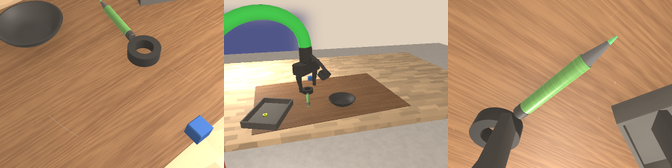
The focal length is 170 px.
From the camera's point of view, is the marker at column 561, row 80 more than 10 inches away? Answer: nope
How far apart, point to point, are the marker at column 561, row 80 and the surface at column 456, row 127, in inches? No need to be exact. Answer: 6
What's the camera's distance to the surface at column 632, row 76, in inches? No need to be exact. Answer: 7
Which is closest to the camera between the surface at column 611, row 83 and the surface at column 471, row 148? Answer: surface at column 611, row 83
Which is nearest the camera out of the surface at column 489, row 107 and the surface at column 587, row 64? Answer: surface at column 587, row 64
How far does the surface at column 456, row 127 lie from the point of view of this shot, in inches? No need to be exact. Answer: 9
